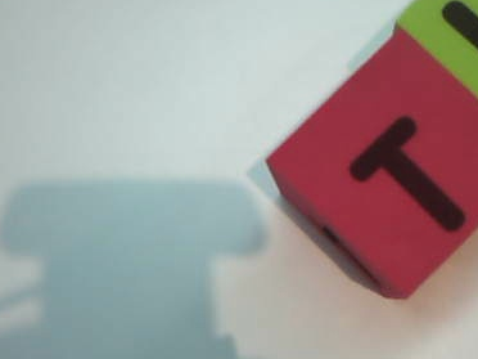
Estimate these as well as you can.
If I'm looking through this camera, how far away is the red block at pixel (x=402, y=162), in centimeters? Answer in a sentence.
The depth of the red block at pixel (x=402, y=162) is 14.4 centimeters.
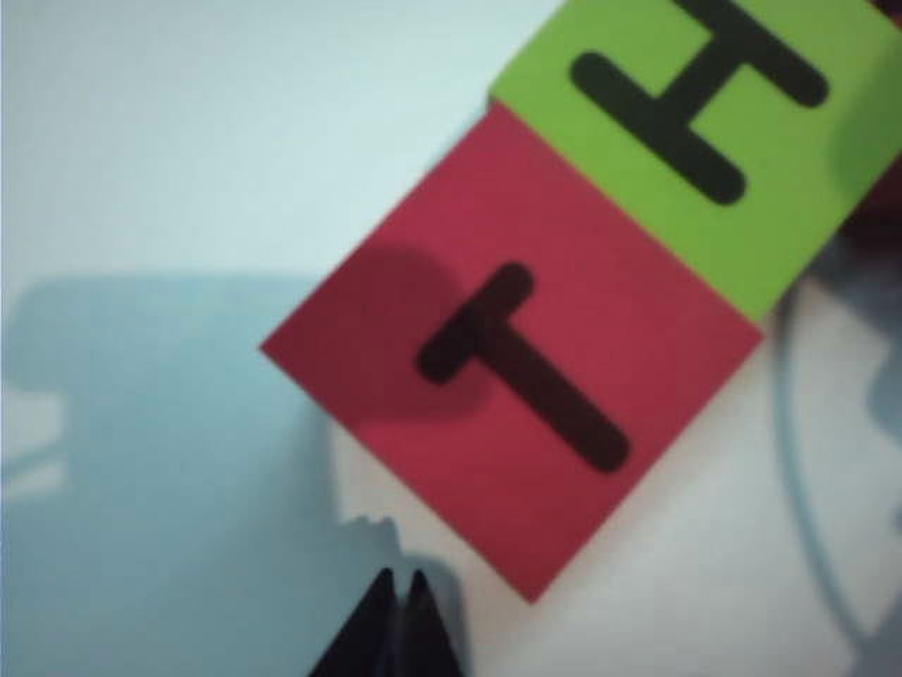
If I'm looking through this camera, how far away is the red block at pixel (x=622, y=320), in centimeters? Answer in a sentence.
The depth of the red block at pixel (x=622, y=320) is 8.7 centimeters.
